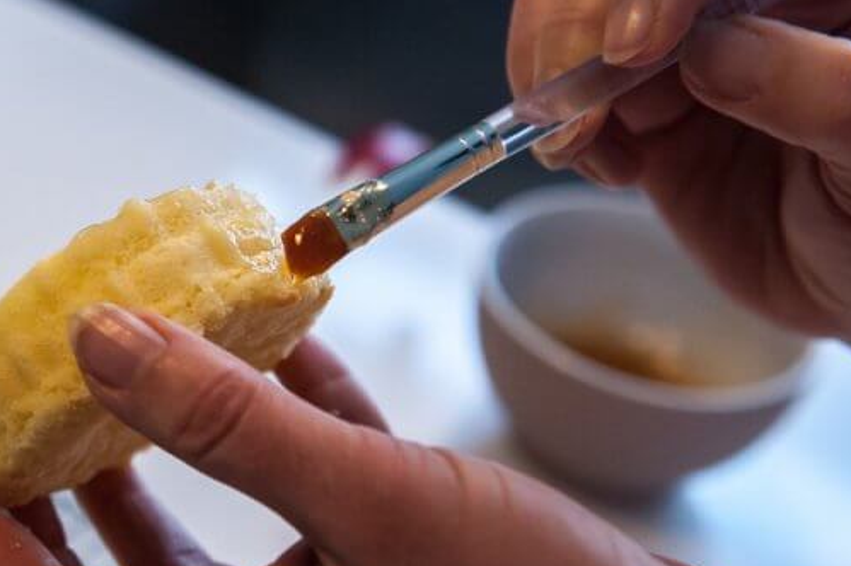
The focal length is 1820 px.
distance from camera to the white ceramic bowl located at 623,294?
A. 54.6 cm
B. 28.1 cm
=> A. 54.6 cm
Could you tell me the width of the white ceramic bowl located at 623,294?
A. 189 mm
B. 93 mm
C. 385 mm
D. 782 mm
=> B. 93 mm
